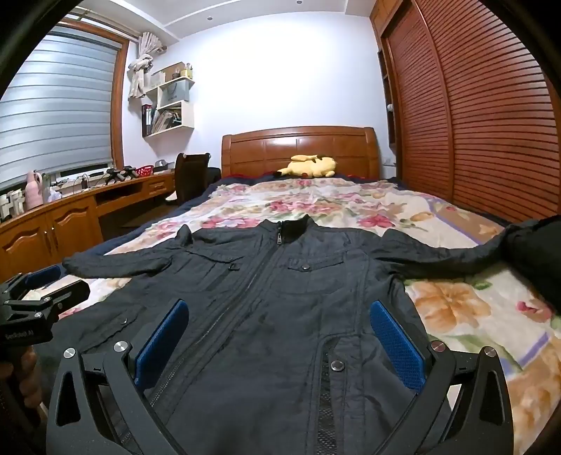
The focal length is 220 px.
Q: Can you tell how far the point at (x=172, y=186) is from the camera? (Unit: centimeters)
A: ~171.2 centimeters.
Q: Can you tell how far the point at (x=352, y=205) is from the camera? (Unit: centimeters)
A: ~95.4 centimeters.
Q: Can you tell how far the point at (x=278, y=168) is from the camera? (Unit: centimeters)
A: ~178.9 centimeters.
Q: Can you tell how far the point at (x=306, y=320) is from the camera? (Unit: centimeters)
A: ~27.6 centimeters.
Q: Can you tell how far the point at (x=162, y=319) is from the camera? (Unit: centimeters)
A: ~8.3 centimeters.
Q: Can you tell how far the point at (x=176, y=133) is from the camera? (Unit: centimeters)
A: ~184.3 centimeters.
